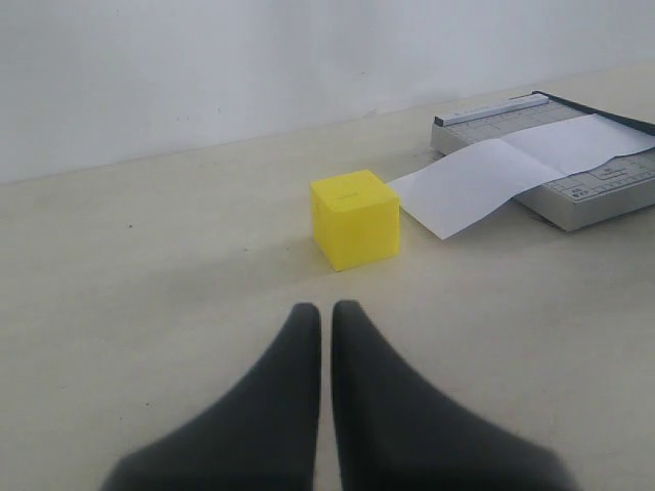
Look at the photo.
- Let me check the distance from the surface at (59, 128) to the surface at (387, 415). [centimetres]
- 64 cm
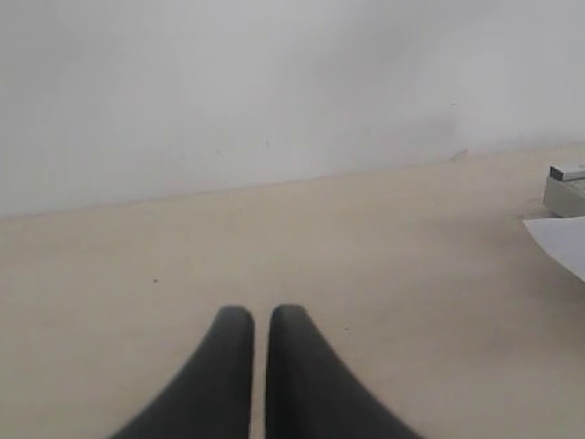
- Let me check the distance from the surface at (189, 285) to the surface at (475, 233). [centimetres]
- 26 cm
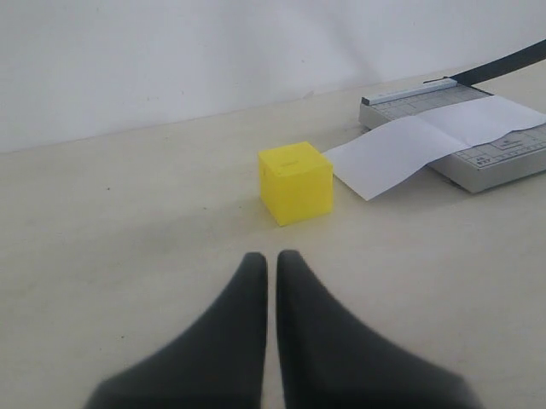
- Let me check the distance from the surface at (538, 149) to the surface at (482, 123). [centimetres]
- 8 cm
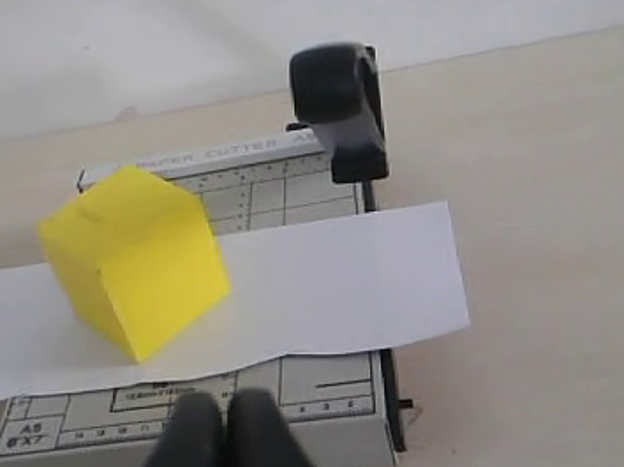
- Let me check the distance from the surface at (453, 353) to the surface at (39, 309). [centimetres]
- 22 cm
